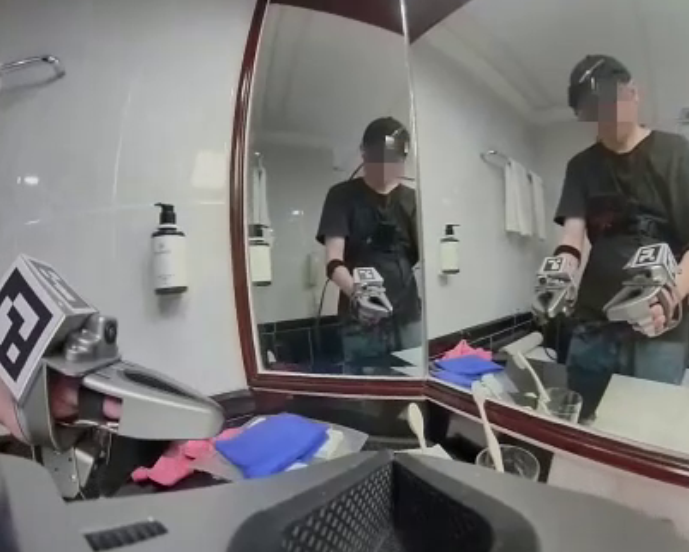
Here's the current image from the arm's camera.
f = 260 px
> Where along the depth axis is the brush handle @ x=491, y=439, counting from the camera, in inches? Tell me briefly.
Looks like 9.8 inches.
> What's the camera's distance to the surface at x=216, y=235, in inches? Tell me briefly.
About 21.2 inches from the camera.
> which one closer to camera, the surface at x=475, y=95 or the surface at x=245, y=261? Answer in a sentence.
The surface at x=245, y=261 is closer.
